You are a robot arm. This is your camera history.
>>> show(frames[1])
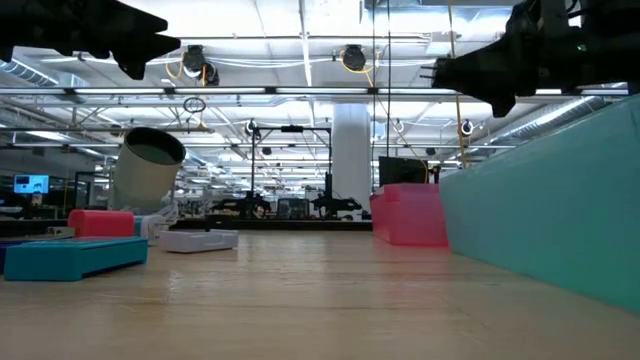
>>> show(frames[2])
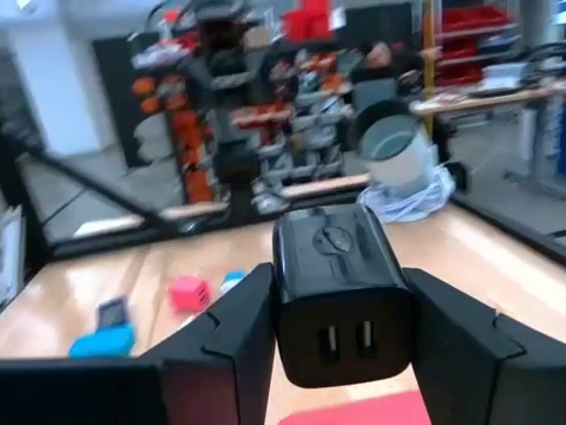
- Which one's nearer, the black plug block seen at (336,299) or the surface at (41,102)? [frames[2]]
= black plug block seen at (336,299)
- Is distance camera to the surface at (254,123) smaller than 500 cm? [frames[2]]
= yes
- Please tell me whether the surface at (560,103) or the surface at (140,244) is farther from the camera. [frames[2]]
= surface at (560,103)
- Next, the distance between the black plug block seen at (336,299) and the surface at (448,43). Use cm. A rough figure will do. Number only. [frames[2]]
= 426
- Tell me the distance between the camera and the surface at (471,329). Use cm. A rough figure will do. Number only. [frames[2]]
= 6
